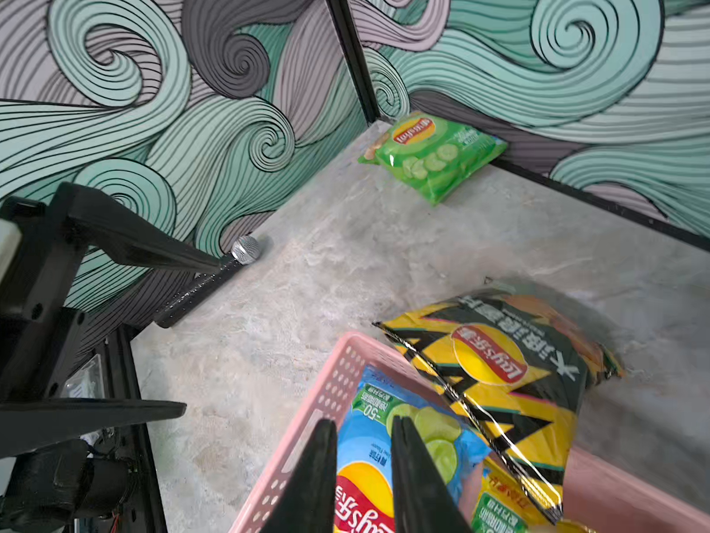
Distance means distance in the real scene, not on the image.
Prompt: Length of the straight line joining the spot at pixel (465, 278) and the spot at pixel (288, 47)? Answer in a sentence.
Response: From the spot at pixel (465, 278) to the spot at pixel (288, 47) it is 20.9 inches.

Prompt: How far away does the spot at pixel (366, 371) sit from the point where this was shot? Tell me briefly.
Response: The depth of the spot at pixel (366, 371) is 15.1 inches.

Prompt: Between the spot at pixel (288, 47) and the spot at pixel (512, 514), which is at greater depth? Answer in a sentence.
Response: Checking the spot at pixel (288, 47) against the spot at pixel (512, 514), the farther from the camera turns out to be the spot at pixel (288, 47).

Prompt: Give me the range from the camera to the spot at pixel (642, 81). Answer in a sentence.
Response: Relative to the camera, the spot at pixel (642, 81) sits at a depth of 12.8 inches.

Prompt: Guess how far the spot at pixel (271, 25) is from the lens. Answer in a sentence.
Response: The distance from the camera to the spot at pixel (271, 25) is 21.6 inches.

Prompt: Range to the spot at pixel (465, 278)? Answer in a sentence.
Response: The z-distance from the camera to the spot at pixel (465, 278) is 16.6 inches.

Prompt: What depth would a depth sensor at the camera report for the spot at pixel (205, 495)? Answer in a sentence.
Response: Along the camera's viewing axis, the spot at pixel (205, 495) is 16.3 inches out.

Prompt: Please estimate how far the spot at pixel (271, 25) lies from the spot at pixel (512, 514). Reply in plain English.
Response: Straight-line distance, the spot at pixel (271, 25) to the spot at pixel (512, 514): 29.0 inches.

